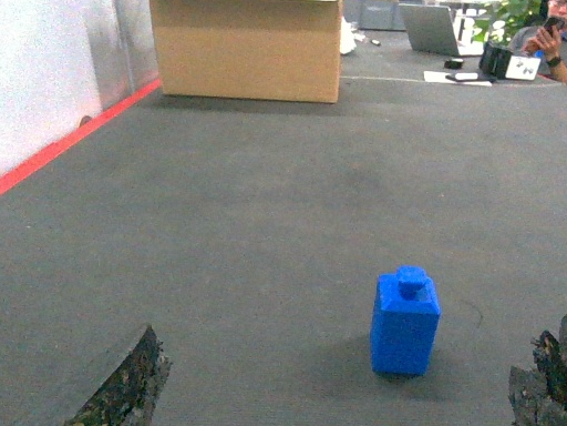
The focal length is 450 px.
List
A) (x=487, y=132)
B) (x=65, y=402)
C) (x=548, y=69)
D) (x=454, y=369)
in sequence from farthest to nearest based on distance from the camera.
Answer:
(x=548, y=69), (x=487, y=132), (x=454, y=369), (x=65, y=402)

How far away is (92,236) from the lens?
575 millimetres

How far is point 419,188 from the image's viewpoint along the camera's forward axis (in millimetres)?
713

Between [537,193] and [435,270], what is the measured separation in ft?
1.051

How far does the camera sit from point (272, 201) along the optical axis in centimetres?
66.6

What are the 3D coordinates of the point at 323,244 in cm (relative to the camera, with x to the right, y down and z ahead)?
(5.1, 4.0, 55.5)

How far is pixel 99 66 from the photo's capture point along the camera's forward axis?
1093 millimetres

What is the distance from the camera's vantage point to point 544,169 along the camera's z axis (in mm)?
799

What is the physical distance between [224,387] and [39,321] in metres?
0.202

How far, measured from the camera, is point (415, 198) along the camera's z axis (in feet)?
2.236

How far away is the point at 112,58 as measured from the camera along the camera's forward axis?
1.160 metres

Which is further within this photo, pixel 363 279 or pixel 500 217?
pixel 500 217

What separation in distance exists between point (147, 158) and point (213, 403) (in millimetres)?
570

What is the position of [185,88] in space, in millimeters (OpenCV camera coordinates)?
(-251, -321, 1202)

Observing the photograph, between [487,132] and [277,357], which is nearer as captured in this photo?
[277,357]

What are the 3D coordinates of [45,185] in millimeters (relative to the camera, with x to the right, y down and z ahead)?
(-362, -40, 713)

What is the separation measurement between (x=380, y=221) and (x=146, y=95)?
844mm

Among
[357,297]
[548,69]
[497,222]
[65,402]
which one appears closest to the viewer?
[65,402]

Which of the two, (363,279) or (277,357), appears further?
(363,279)

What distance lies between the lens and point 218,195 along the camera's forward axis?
2.238 ft

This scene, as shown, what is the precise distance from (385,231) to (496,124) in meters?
0.634

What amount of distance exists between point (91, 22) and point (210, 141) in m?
0.419

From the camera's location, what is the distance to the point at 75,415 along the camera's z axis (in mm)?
71
